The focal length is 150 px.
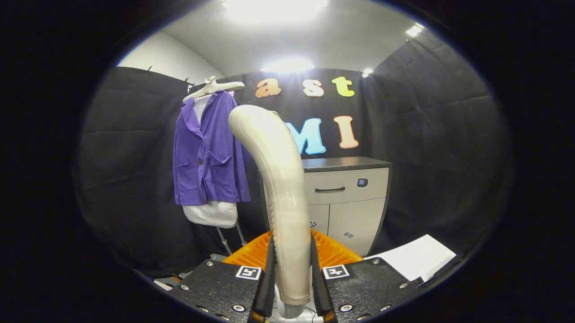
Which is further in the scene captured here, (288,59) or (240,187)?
(288,59)

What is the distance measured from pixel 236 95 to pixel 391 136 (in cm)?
131.5

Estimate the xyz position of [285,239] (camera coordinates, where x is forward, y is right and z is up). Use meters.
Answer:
(0.100, -0.005, -0.063)

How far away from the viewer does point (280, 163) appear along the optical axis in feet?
0.350

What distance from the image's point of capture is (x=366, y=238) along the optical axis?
21.34 inches

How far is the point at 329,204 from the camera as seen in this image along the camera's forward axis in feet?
1.755

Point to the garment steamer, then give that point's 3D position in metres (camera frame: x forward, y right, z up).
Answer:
(278,188), at (0.107, -0.010, -0.018)

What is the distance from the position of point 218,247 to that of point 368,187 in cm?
155.5

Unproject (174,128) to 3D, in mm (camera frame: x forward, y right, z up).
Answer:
(955, -1052, 402)

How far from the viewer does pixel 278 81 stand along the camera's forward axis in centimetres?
111.4

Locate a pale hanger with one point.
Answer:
(215, 88)

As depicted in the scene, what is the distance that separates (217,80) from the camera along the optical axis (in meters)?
1.113

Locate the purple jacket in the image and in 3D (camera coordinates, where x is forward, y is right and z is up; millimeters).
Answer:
[207,152], at (528, -347, 70)

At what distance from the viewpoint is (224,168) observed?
549 millimetres

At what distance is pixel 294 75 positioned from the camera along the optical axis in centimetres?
110.5

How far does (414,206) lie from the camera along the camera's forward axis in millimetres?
603

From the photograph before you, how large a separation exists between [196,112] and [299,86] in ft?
2.951

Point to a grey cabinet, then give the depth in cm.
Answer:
(348,197), 52.5 cm

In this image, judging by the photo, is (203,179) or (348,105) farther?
(348,105)

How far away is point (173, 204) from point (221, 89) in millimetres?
1060
